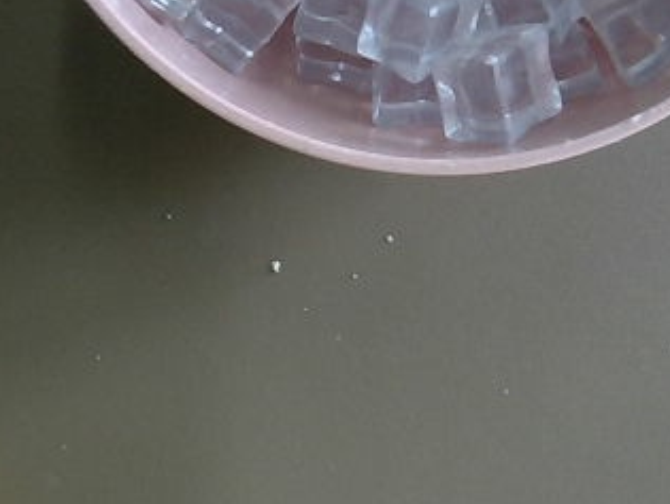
Tell me which of point 358,47 and point 405,249 sits nearer to the lens. point 358,47
Point 560,343 and point 566,32: which one is nearer to the camera? point 566,32
Point 149,488 vs point 624,84: is the first one nearer the camera? Yes or no? no
depth of point 430,249
[cm] Leave out the unit. 31.7
How far is point 624,84 located from point 405,249? [cm] Leave out the unit. 9.9
Can you estimate how far point 560,343 is from point 566,32? [cm] Leave out the unit. 11.3
How far would I have to move to get from point 358,47 to point 430,249 in a straight line? [cm] Leave out the unit. 9.0
